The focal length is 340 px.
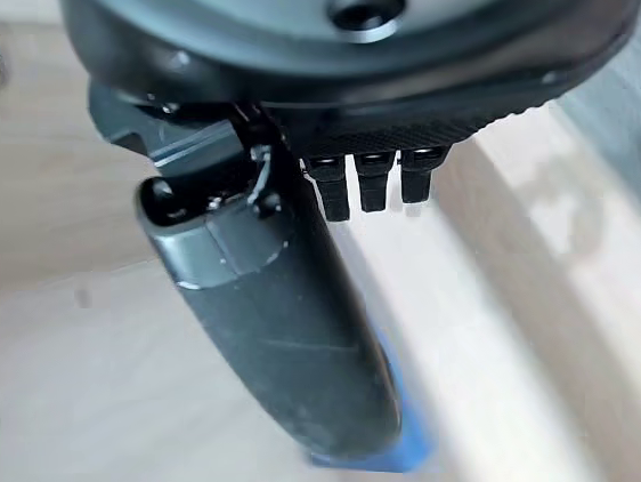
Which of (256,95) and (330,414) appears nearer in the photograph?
(256,95)

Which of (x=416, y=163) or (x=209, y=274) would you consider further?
(x=416, y=163)

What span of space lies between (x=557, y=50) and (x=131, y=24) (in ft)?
0.189

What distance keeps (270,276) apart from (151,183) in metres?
0.027

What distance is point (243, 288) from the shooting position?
63mm

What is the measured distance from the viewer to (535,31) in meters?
0.046

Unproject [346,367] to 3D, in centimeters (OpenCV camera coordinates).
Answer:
(0.6, 2.9, 7.8)

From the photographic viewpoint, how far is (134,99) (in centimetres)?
5.4

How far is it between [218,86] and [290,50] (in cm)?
1.2

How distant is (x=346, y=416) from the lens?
0.084m

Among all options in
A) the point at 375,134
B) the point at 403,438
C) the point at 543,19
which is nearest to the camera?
the point at 543,19

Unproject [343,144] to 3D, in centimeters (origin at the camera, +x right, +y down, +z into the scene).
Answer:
(0.5, -2.0, 7.3)

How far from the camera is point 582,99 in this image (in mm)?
535

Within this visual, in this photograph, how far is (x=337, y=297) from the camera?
0.073 metres

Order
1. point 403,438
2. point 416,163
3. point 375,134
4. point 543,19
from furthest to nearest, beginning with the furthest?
1. point 403,438
2. point 416,163
3. point 375,134
4. point 543,19

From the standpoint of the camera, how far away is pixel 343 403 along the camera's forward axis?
0.269 feet

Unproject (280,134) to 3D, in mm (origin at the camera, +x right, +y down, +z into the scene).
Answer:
(-7, -19, 63)

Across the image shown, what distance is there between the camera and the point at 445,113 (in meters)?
0.059

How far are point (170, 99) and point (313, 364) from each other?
57mm

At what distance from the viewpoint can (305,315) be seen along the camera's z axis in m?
0.069

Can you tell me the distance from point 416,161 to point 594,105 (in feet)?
1.943

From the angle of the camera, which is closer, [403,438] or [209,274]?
[209,274]

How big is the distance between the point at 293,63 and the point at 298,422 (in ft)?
0.249
